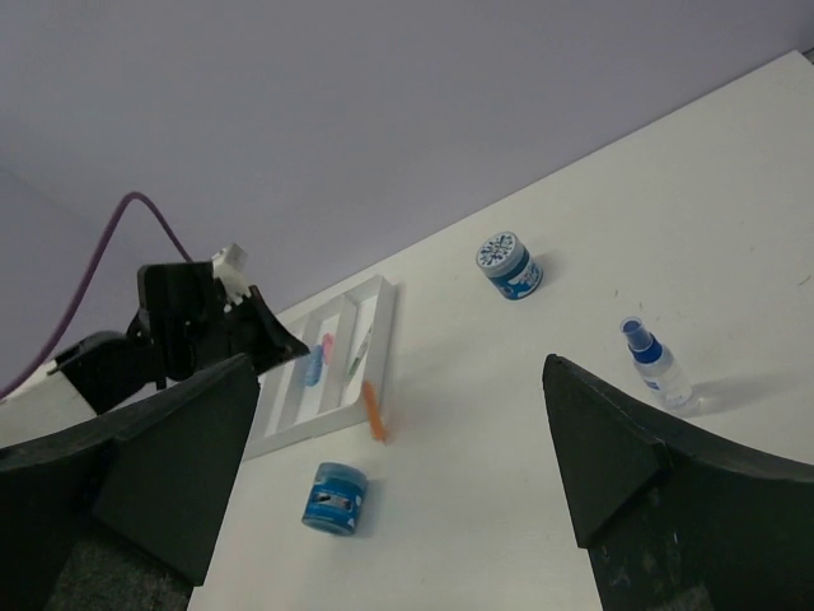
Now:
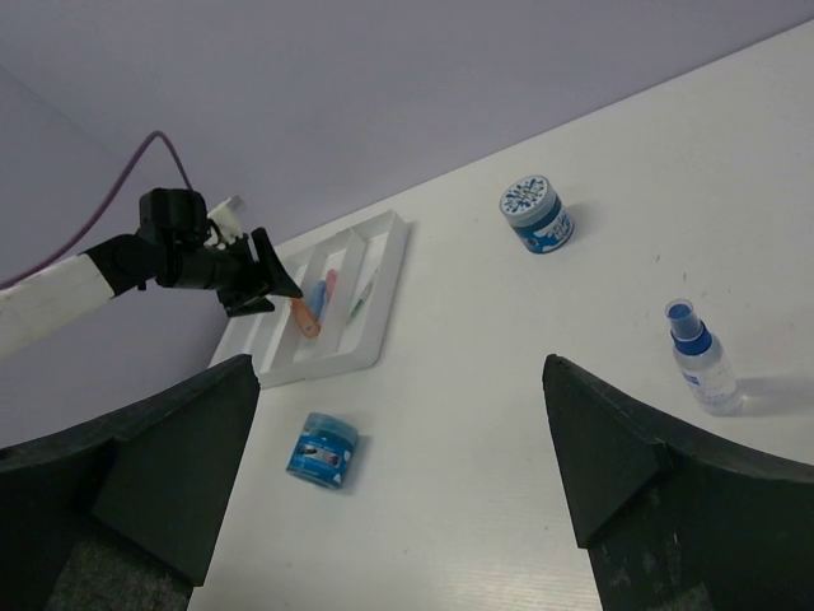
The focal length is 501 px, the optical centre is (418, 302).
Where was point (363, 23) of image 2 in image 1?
[343, 116]
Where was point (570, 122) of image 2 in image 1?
[530, 185]
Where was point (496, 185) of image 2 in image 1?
[471, 243]
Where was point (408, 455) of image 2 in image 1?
[416, 492]
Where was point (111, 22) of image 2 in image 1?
[120, 130]
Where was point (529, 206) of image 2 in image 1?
[502, 259]
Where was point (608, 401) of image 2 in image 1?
on the gripper
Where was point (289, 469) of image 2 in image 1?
[304, 518]
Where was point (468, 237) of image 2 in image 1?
[451, 292]
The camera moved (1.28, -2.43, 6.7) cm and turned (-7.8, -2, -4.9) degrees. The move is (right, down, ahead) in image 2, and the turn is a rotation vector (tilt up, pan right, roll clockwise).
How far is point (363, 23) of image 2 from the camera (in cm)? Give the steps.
In image 1: (343, 116)
Lens distortion: small
Without the rotation = (343, 116) rotated by (7.8, 2, 4.9) degrees = (377, 29)
Disparity in x = 377 - 363 = 14 px
Pixels from centre = 377 - 418 = -41 px
Depth = (focal length * move right - pixels from centre * move ahead) / disparity = (501 * 1.28 - (-41) * 6.7) / 14 = (641.28 - (-274.7)) / 14 = 915.98 / 14 = 65.4 cm
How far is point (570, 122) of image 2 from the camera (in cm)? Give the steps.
In image 1: (530, 185)
Lens distortion: small
Without the rotation = (530, 185) rotated by (7.8, 2, 4.9) degrees = (567, 120)
Disparity in x = 567 - 570 = -3 px, too small to triangulate
Estimated depth ~ 72.1 cm
